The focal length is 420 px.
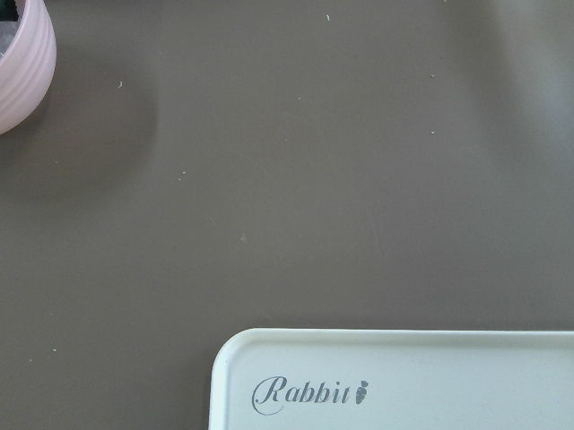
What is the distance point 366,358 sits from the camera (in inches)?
12.48

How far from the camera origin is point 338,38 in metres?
0.405

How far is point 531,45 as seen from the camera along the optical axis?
1.254 feet

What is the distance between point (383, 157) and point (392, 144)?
14mm

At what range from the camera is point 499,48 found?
1.261 feet

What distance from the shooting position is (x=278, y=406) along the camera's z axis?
1.028 feet

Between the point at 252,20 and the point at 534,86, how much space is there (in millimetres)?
273

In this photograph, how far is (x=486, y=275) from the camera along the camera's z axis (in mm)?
328

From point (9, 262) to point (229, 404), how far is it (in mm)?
234

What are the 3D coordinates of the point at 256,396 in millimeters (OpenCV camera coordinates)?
(-23, 136, 317)

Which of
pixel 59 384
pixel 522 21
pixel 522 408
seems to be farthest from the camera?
pixel 522 21

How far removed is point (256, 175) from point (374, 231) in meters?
0.115

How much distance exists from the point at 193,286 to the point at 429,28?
324 mm

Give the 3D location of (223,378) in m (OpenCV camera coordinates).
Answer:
(-0.049, 0.123, 0.319)

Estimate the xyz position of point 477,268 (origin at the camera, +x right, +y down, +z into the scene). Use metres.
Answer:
(0.151, 0.040, 0.330)

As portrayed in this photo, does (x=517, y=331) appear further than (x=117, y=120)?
No

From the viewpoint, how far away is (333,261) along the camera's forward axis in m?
0.343

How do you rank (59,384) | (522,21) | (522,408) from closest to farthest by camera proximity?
(522,408)
(59,384)
(522,21)

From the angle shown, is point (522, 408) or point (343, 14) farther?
point (343, 14)

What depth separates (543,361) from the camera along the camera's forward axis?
0.998 ft

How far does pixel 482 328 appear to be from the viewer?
31.7 centimetres

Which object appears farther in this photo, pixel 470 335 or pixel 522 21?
pixel 522 21

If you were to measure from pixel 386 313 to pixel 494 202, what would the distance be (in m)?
0.129
